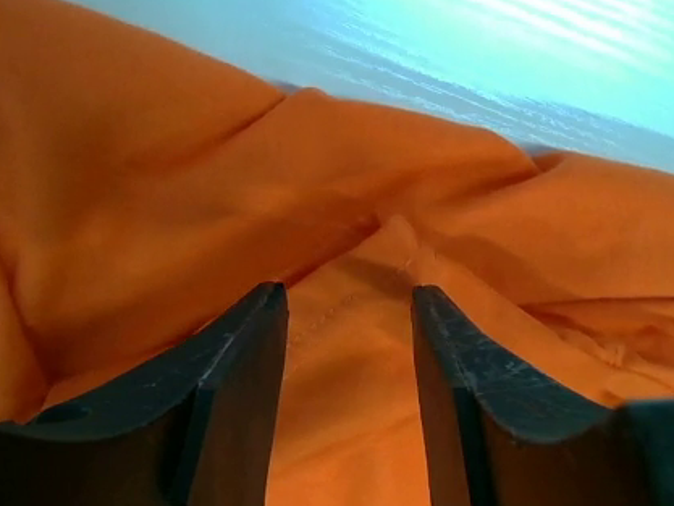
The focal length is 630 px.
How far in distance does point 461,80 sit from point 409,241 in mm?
48

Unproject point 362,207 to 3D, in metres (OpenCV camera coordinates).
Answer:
(0.007, -0.013, 0.174)

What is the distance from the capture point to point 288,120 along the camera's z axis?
0.515 feet

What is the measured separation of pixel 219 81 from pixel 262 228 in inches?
1.59

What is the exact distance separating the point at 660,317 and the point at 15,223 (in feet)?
0.617

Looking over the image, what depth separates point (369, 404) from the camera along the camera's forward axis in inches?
7.20

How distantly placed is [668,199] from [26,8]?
17.4 centimetres

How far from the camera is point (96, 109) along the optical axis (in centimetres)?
14.9

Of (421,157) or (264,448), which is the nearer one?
(264,448)

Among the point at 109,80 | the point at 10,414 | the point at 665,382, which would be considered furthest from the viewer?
the point at 665,382

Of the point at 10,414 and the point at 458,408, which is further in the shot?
the point at 10,414

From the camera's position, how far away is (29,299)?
0.551 ft

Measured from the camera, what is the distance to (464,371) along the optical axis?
3.57 inches

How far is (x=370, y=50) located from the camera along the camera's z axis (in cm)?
16.8

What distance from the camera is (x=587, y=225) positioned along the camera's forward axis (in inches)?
6.97

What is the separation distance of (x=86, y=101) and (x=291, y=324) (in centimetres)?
7.6

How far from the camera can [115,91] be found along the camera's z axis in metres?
0.148

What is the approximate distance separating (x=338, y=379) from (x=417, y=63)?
9.1cm

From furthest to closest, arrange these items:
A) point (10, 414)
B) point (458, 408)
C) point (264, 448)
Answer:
point (10, 414), point (264, 448), point (458, 408)

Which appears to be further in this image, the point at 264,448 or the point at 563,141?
the point at 563,141

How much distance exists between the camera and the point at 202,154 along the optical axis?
16.0cm

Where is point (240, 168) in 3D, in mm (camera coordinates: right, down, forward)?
(-24, -21, 160)

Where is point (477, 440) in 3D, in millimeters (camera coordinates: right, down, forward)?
(15, 20, 67)
